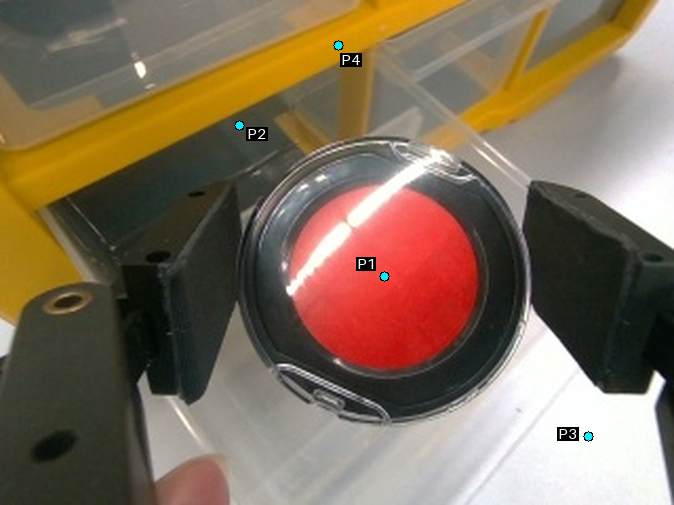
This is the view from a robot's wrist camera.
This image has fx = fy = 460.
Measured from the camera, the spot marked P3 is 202 mm away.
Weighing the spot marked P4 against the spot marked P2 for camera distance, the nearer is the spot marked P4.
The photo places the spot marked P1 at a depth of 89 mm.
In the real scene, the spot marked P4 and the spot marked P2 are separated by 125 mm, point to point.
